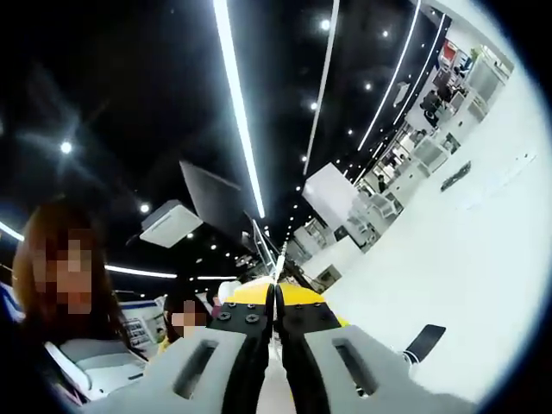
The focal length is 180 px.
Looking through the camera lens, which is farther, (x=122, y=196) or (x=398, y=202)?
(x=398, y=202)

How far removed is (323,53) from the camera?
2004mm

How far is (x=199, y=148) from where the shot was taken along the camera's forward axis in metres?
2.35

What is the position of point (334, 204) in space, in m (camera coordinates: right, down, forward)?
(1.542, -0.031, 4.539)

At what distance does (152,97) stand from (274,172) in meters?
2.92

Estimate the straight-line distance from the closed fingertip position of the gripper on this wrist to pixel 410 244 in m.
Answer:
0.42

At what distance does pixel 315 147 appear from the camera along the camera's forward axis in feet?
13.47

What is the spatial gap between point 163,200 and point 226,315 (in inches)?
122.23

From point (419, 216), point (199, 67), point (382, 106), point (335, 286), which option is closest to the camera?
point (419, 216)

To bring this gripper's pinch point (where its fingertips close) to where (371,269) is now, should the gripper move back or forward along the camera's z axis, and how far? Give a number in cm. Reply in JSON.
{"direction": "forward", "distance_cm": 33.8}

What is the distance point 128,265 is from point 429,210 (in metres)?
4.83

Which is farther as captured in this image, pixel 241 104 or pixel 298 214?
pixel 298 214

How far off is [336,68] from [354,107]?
1.41m

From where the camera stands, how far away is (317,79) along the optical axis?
2.44 meters

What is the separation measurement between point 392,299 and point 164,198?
3.11m

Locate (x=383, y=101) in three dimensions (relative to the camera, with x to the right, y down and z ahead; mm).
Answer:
(3059, -2941, 3824)

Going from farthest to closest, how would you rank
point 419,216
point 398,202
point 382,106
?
point 382,106 → point 398,202 → point 419,216

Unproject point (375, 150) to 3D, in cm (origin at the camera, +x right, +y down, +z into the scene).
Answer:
(337.9, -185.5, 522.6)

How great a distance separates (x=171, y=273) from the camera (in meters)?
4.33

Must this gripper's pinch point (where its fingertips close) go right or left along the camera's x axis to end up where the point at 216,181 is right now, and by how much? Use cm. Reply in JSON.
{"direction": "left", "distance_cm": 26.8}

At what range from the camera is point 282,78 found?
2.14 metres

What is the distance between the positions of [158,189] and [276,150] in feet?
7.33

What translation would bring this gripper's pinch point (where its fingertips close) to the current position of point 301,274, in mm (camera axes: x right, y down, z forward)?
(128, 299, 760)

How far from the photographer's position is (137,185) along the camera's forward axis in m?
2.07

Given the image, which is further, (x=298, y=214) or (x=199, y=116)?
(x=298, y=214)

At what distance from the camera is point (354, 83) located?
2889mm

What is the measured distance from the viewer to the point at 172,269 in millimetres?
4288
